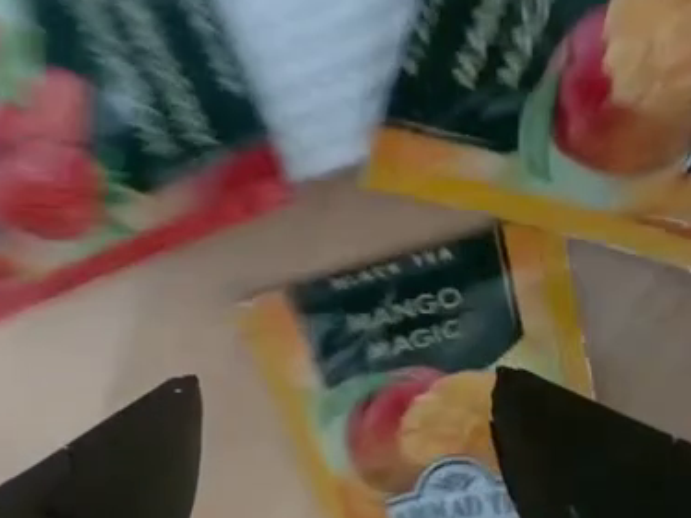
If the image were rotated by 180 degrees, would the yellow mango sachet at 430,388 lie to the right or left of the red sachet at 8,129? Format: JSON
Answer: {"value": "left"}
Treating the picture as a map oriented with north at the top, which is further south: the red sachet at 8,129 or the yellow mango sachet at 430,388? Format: JSON
Answer: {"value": "the yellow mango sachet"}
Does the left half of the photo contain more or less of the red sachet at 8,129 than the right half? Format: JSON
Answer: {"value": "more"}
